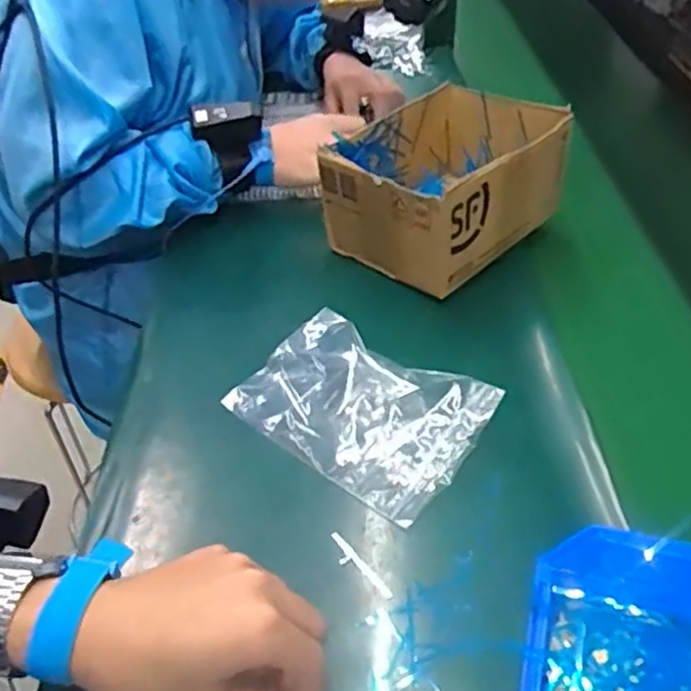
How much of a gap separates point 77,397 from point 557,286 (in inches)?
25.87

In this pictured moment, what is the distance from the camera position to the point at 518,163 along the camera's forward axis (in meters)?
0.628

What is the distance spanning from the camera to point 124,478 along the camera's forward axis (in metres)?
0.497

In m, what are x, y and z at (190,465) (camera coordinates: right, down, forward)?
(-0.114, 0.089, 0.512)

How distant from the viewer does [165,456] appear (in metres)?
0.516

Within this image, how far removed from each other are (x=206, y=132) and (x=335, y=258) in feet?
0.590

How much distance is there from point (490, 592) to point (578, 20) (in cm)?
133.2

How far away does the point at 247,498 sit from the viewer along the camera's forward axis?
0.489 metres

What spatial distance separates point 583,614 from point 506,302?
332mm

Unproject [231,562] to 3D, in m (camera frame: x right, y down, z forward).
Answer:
(-0.058, 0.111, 0.347)

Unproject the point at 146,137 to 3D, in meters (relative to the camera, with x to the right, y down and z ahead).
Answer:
(-0.194, -0.201, 0.706)

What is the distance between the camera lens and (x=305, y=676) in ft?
1.110

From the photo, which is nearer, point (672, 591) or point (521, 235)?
point (672, 591)

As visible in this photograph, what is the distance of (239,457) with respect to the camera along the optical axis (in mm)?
515

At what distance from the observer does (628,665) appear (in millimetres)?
346

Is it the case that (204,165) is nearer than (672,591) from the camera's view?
No

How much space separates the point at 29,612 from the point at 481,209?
46.1 centimetres

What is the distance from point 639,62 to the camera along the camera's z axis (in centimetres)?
129.5

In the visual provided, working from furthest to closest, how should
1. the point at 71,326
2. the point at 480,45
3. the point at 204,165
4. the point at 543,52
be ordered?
the point at 543,52 → the point at 480,45 → the point at 71,326 → the point at 204,165

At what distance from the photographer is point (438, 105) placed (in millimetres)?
715

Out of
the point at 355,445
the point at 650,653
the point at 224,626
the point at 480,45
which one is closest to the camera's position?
the point at 224,626

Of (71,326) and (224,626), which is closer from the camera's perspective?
(224,626)

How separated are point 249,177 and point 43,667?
22.20 inches
